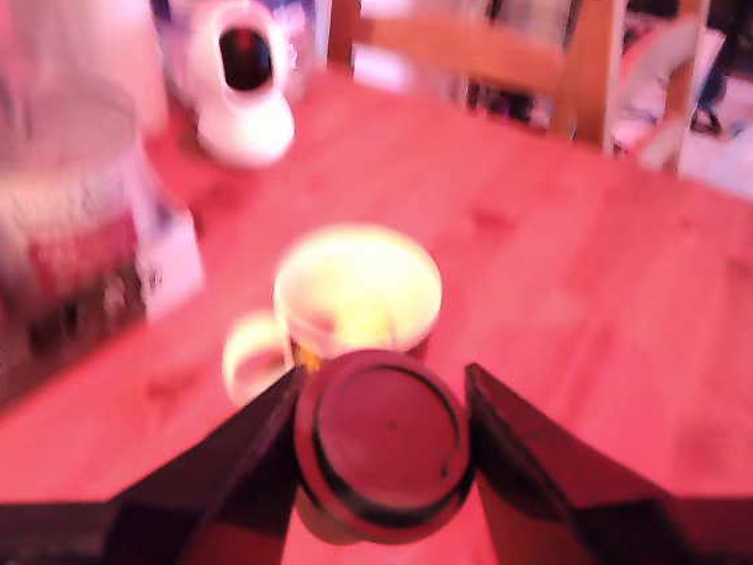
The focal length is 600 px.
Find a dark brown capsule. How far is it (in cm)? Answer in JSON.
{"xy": [381, 438], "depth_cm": 10.3}
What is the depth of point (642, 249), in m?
0.447
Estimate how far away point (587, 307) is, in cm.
39.8
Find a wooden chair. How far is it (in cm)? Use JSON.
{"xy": [585, 60], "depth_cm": 56.5}
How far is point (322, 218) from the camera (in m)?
0.465
